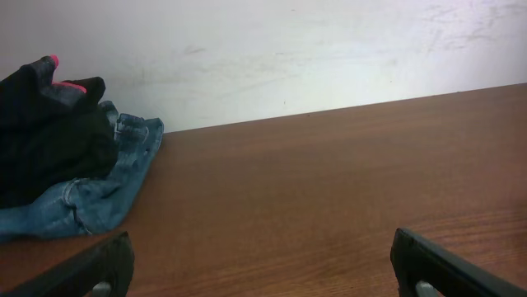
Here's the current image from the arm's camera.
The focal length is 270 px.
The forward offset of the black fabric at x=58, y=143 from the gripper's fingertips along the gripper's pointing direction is twenty-four centimetres.
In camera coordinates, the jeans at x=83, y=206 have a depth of thirty-three centimetres.
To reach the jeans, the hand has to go left.
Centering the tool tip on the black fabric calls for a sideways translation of twenty-seven centimetres to the left.
